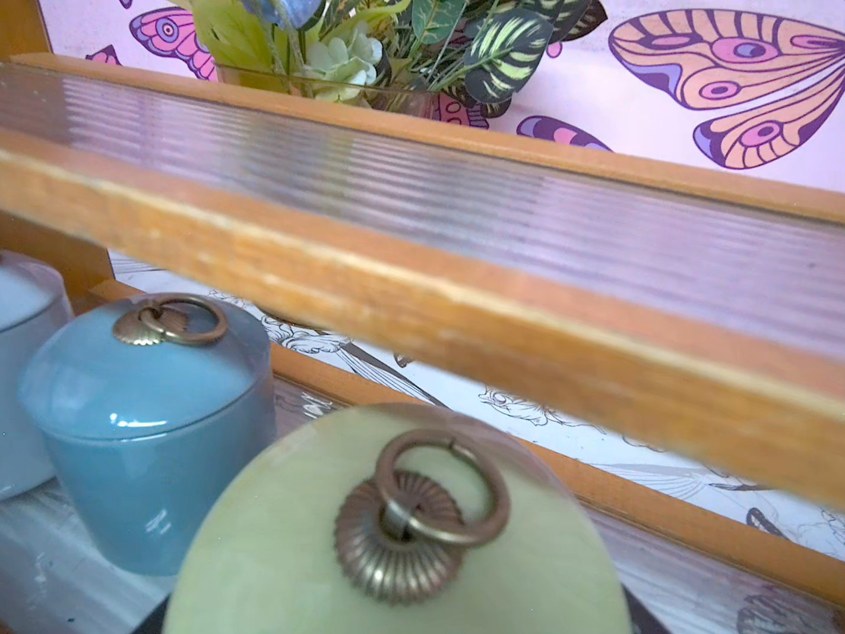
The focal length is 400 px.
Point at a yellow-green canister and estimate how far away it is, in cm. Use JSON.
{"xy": [392, 617], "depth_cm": 6.0}
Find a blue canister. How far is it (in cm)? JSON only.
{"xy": [151, 420], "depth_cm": 12.0}
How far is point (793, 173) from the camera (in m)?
0.378
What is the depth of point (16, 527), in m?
0.173
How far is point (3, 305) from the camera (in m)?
0.146
